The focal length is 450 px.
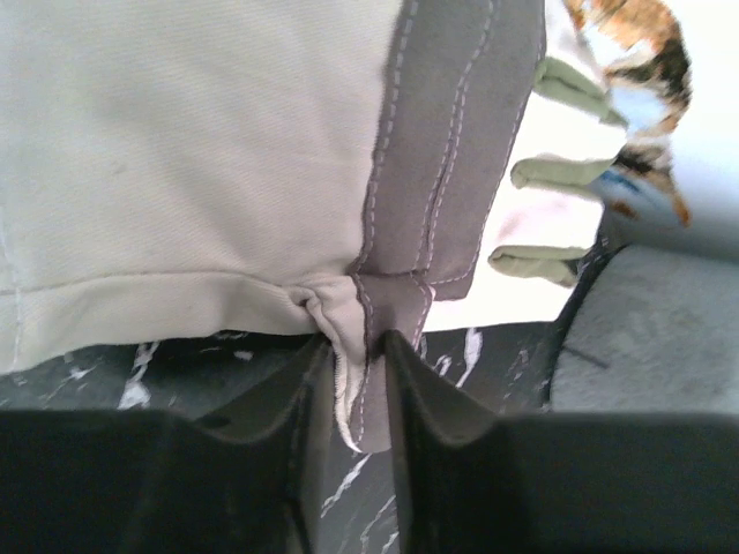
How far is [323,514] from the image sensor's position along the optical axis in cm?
18.4

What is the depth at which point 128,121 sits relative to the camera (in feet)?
0.30

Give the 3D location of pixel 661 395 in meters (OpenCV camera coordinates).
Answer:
(0.165, 0.063, 0.246)

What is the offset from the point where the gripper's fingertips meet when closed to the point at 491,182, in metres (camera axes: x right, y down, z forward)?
(0.049, -0.055, 0.017)

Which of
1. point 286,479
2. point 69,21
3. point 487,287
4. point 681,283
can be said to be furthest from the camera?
point 681,283

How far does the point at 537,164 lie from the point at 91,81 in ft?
0.53

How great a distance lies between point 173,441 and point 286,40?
0.325 ft

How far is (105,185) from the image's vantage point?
9.2 cm

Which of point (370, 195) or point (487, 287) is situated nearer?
point (370, 195)

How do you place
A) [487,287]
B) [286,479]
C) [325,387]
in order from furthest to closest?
[487,287]
[325,387]
[286,479]

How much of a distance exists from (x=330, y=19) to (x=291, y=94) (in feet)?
0.07

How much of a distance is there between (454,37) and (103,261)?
0.366 ft

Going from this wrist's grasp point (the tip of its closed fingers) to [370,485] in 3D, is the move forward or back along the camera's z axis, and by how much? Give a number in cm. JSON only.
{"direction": "forward", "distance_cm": 5.0}

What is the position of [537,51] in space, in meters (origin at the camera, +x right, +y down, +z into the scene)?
(0.059, -0.077, 0.151)

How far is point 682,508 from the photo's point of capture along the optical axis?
0.03m

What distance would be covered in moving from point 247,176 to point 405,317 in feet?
0.23

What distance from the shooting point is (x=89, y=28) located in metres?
0.08

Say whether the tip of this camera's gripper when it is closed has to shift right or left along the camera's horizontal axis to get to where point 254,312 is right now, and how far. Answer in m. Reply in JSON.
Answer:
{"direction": "left", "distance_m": 0.028}

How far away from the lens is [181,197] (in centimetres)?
10.2

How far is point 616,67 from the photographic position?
213mm

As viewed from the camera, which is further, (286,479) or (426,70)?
(426,70)

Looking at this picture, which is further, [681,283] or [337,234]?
[681,283]

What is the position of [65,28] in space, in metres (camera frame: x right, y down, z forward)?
(-0.054, -0.046, 0.081)

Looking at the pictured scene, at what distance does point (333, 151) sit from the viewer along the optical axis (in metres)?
0.12

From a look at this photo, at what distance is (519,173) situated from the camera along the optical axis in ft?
0.59

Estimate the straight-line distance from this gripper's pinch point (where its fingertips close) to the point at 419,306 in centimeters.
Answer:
2.5

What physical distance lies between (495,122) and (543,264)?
8.6 centimetres
